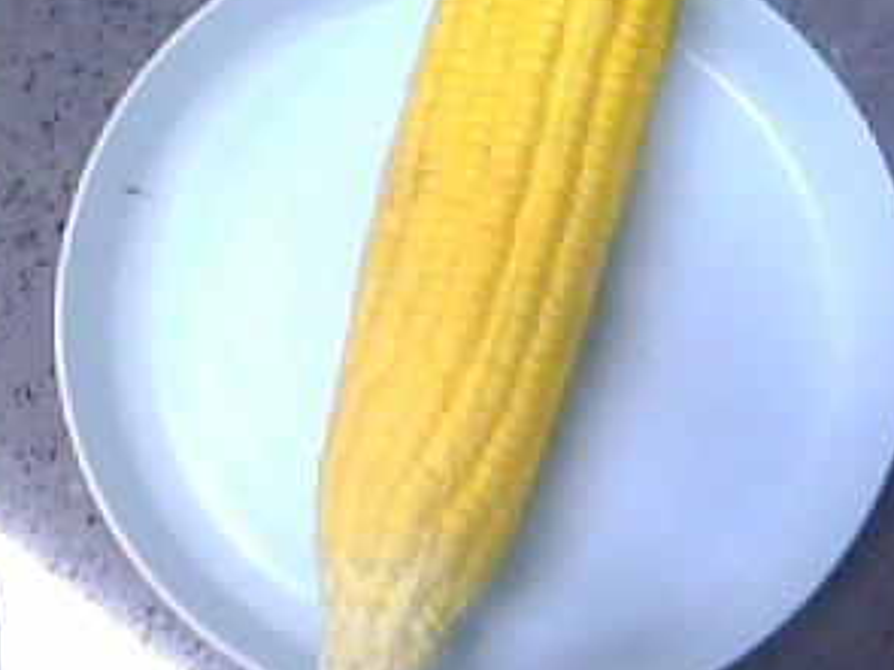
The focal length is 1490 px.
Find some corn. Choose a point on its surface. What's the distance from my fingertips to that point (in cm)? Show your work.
Where the fingertips would meet: pixel (471, 641), depth ≈ 11.7 cm
Corn: pixel (489, 301), depth ≈ 29.1 cm
Forward = object depth - fingertip depth = 29.1 - 11.7 = 17.4 cm
Right of the fingertips ≈ 0.8 cm
Down from the fingertips ≈ -1.8 cm
Total distance = sqrt(forward^2 + right^2 + down^2) = sqrt(17.4^2 + 0.8^2 + (-1.8)^2) = 17.5 cm
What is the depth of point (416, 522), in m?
0.283
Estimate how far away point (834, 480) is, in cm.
31.1
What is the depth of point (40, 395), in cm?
34.0
